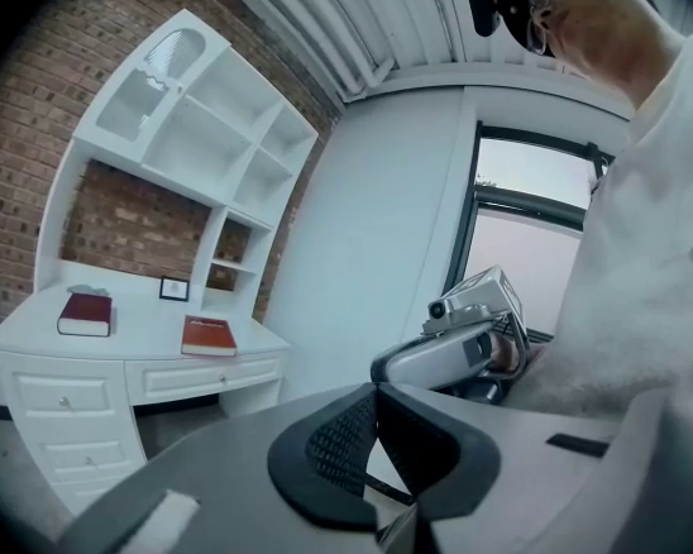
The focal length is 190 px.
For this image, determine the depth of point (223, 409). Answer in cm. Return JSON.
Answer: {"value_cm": 108.1}
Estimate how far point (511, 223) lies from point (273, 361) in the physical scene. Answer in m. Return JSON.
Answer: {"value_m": 1.557}
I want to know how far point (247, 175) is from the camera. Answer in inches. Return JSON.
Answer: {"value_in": 41.1}
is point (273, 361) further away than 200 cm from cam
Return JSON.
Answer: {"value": false}
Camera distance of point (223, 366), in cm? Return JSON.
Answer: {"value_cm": 56.8}
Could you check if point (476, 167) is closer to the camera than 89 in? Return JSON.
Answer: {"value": true}
